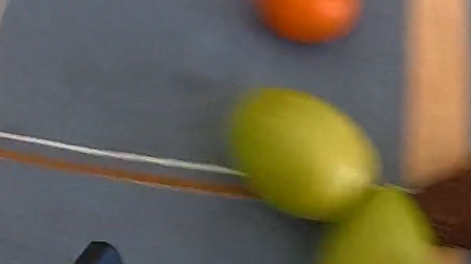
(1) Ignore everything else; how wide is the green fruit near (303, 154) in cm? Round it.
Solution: 5
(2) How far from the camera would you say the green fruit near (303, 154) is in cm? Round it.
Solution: 15
